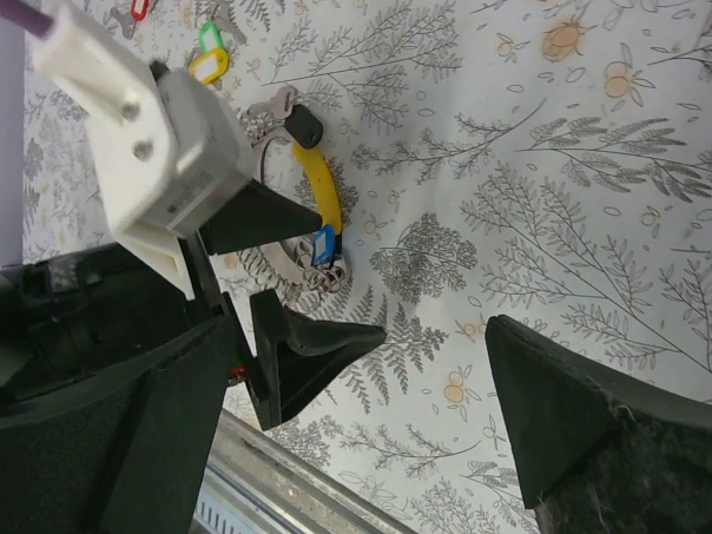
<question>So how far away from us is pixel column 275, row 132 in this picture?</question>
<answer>36.1 centimetres from the camera.</answer>
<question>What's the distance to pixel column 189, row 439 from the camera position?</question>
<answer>It's roughly 11.2 centimetres from the lens.</answer>
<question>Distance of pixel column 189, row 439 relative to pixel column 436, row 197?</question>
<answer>I get 21.4 centimetres.</answer>
